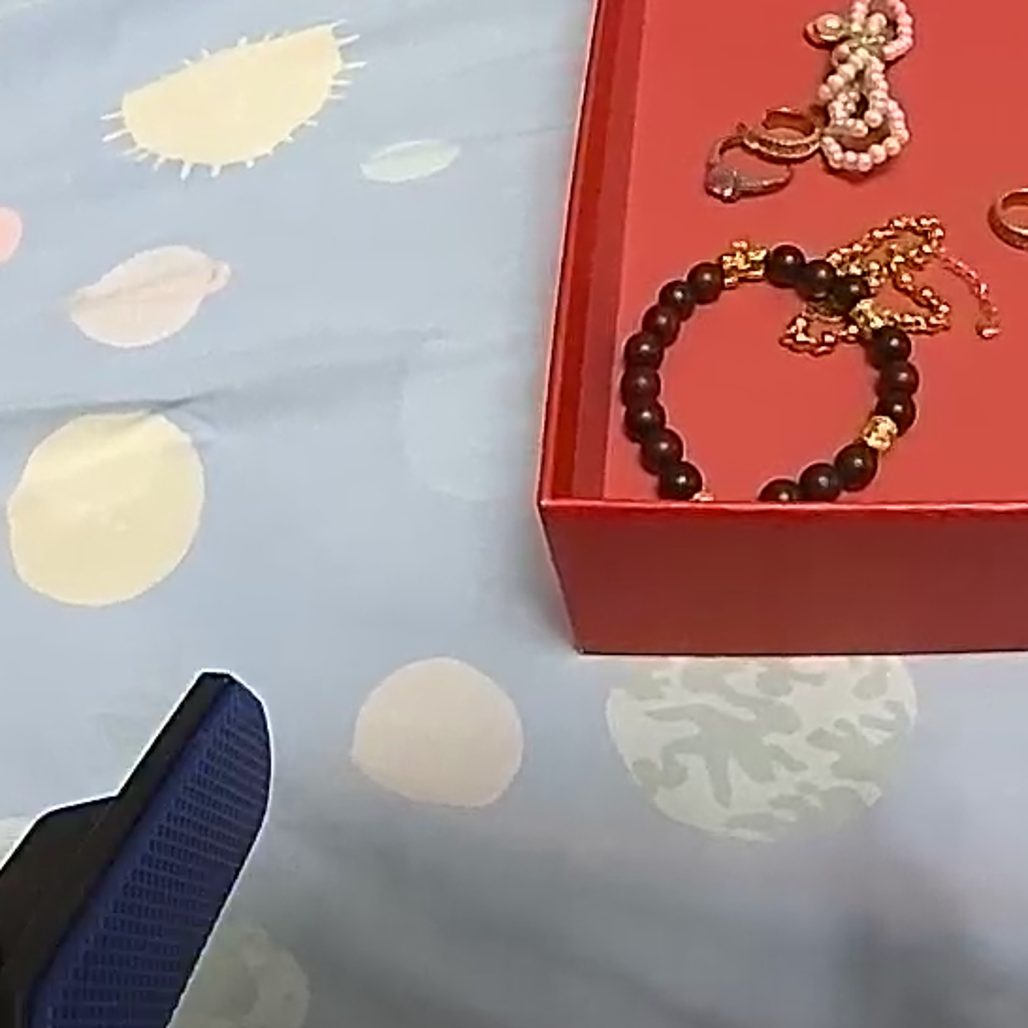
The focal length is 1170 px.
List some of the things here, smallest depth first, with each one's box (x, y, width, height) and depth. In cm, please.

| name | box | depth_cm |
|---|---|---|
| dark bead bracelet | [618, 243, 301, 260] | 24.3 |
| gold ring | [731, 105, 94, 59] | 28.2 |

